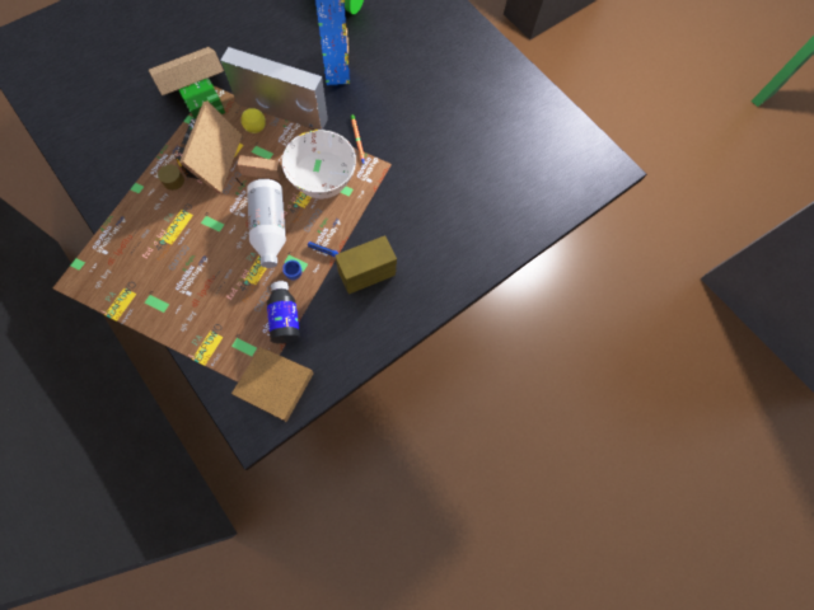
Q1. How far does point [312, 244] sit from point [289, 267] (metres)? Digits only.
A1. 0.063

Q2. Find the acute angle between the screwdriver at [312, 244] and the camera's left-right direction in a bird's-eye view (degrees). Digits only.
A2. 21

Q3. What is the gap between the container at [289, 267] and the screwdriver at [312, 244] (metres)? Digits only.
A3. 0.041

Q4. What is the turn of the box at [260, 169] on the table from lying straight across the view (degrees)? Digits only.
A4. 8

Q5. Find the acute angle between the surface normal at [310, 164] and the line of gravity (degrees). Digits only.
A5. 0

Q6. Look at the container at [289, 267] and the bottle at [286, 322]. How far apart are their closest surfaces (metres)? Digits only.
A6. 0.017

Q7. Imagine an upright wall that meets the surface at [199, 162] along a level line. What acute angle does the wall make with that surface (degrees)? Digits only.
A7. 27

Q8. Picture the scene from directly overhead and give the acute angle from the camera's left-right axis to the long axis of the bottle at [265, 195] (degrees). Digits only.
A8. 82

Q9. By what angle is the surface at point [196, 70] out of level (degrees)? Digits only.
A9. 55

